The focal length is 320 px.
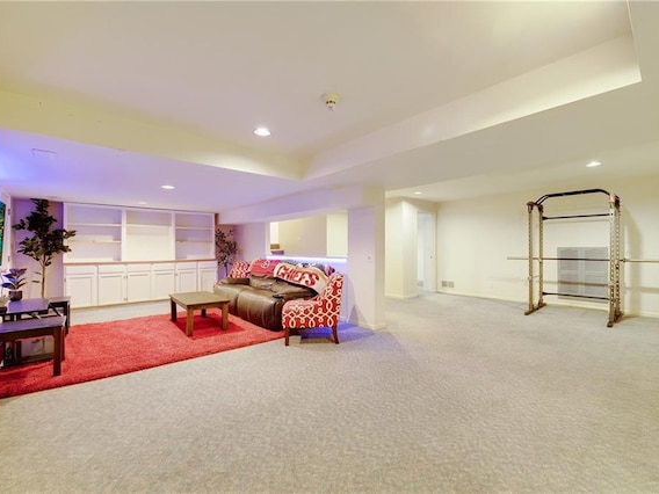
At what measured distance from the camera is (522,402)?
7.83 ft

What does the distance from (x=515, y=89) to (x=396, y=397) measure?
95.7 inches

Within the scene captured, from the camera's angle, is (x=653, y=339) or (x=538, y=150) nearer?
(x=538, y=150)

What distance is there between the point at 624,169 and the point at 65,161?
7.25 m

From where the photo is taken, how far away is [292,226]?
27.8 ft

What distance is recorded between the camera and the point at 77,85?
2365 millimetres

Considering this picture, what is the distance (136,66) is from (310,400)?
2614 mm

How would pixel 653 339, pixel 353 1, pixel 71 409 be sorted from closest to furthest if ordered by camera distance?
pixel 353 1
pixel 71 409
pixel 653 339

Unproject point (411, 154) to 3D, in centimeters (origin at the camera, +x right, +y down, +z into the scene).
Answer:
(78, -87, 301)

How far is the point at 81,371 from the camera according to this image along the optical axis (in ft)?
10.3

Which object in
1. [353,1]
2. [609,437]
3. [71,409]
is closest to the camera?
[353,1]

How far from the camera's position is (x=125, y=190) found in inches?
204

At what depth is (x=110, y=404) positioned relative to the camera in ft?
8.40

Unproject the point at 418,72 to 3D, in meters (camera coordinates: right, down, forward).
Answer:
(0.59, -1.15, 2.10)

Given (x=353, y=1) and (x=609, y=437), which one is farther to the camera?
(x=609, y=437)

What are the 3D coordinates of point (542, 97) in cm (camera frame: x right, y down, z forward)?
(139, -97, 204)

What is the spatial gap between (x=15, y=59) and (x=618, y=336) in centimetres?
638

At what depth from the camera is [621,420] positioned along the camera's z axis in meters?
2.11

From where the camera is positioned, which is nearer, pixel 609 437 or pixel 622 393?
pixel 609 437

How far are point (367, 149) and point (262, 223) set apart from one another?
15.6 ft

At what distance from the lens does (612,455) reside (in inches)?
69.9

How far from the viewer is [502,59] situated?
6.38ft

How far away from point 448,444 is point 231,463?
127 centimetres
